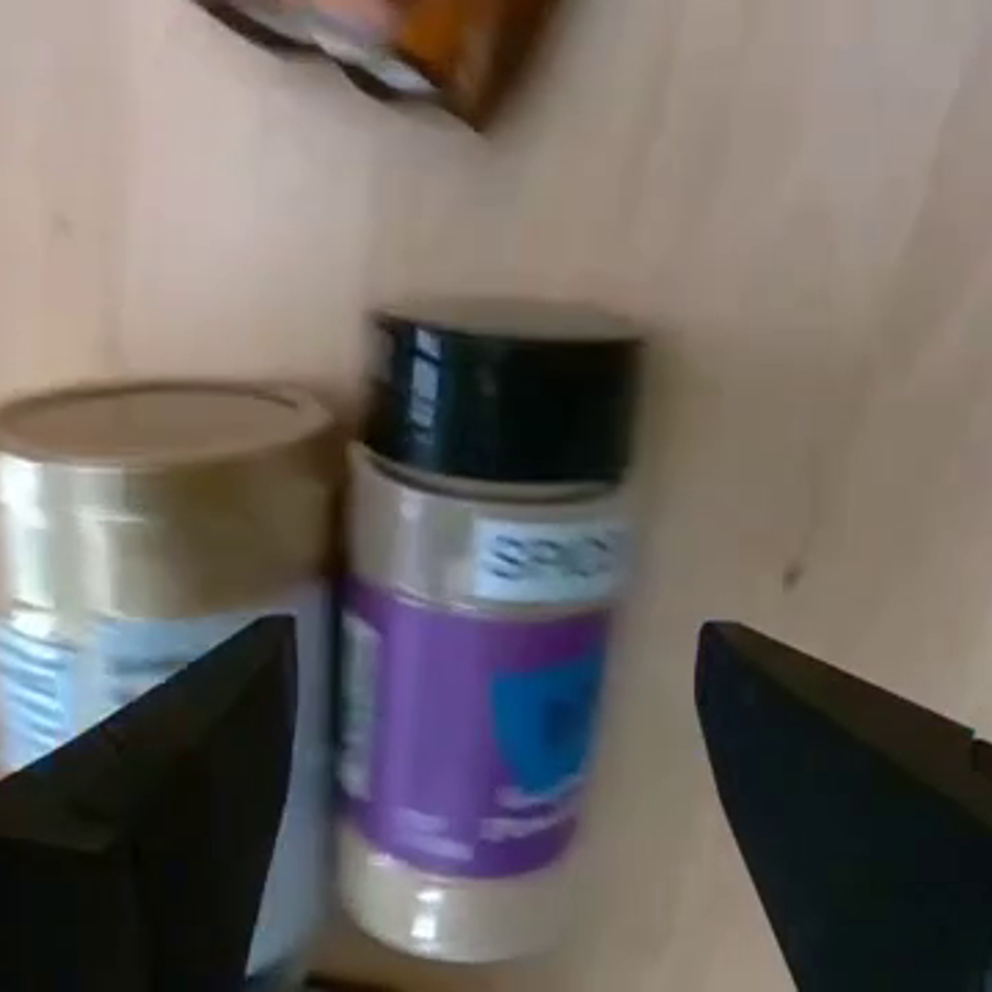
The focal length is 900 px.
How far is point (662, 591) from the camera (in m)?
0.182
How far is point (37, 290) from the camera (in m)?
0.175
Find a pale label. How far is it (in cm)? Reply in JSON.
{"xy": [152, 621], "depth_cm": 13.1}
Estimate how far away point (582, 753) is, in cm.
15.4
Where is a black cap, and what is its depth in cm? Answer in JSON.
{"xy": [502, 403], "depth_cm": 12.8}
